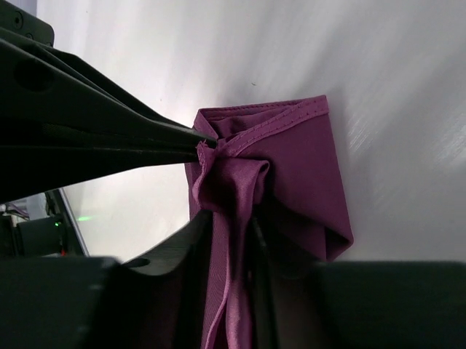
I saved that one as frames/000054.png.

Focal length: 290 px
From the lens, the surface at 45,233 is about 0.45 m away.
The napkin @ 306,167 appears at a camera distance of 0.12 m.
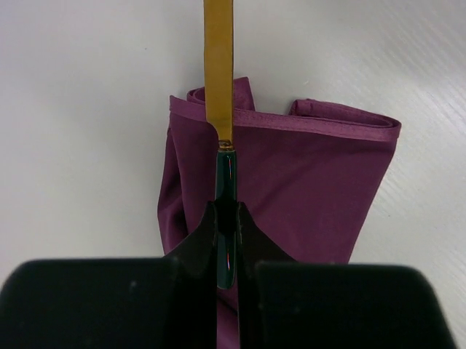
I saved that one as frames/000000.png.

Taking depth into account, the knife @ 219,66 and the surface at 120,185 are 0.13 m apart.
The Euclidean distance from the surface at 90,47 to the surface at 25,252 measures 0.18 m.
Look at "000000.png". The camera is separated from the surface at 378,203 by 0.18 m.
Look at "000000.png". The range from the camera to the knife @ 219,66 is 0.12 m.
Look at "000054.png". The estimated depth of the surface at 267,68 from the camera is 0.15 m.
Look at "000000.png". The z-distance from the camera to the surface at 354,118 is 0.17 m.
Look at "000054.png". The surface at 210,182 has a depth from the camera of 0.13 m.
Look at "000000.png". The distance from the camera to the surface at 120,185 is 0.21 m.
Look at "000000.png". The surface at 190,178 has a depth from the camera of 0.16 m.
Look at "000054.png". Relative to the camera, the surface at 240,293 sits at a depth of 0.12 m.
